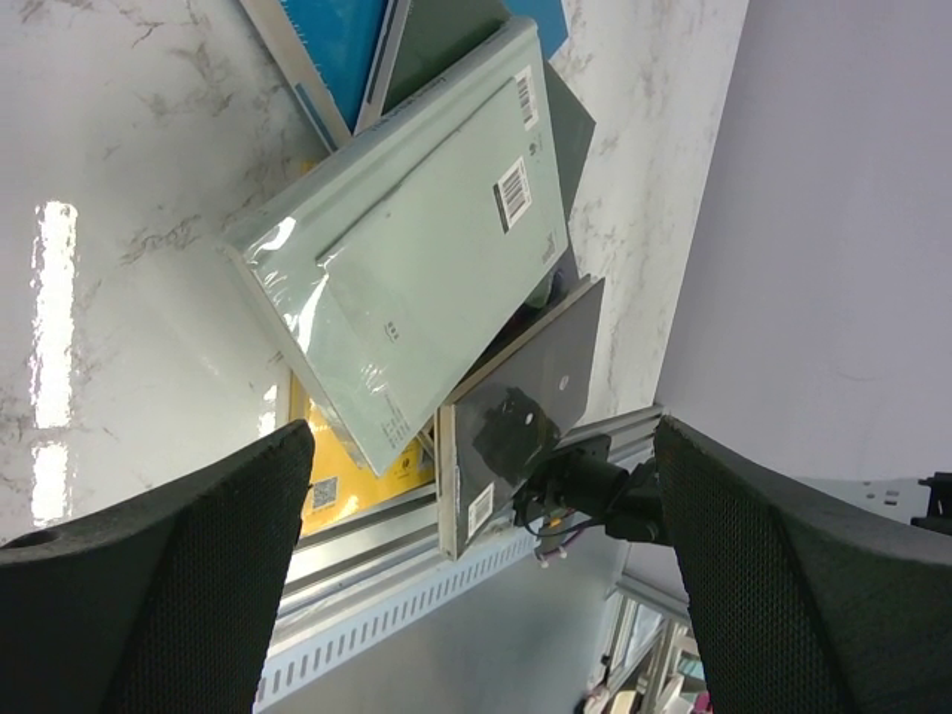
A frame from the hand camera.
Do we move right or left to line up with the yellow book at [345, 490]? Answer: left
